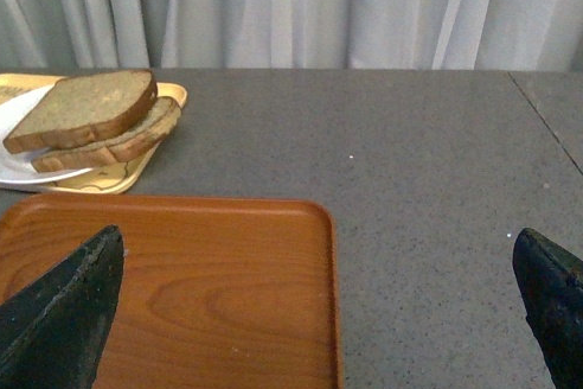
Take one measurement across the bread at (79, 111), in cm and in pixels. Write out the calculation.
Real size ≈ 13.2 cm
Endpoints: (22, 120), (154, 100)
Size in the image = √((154 − 22)² + (120 − 100)²) = 134 px
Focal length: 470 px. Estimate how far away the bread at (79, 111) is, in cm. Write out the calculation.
Distance from the camera = focal length × real size ÷ size in the image = 470 × 13.2 ÷ 134 = 46.3 cm
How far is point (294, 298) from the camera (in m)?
0.365
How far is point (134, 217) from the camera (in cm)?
44.2
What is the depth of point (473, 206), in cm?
45.3
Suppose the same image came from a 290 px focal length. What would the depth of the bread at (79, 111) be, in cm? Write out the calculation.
Distance from the camera = focal length × real size ÷ size in the image = 290 × 13.2 ÷ 134 = 28.6 cm
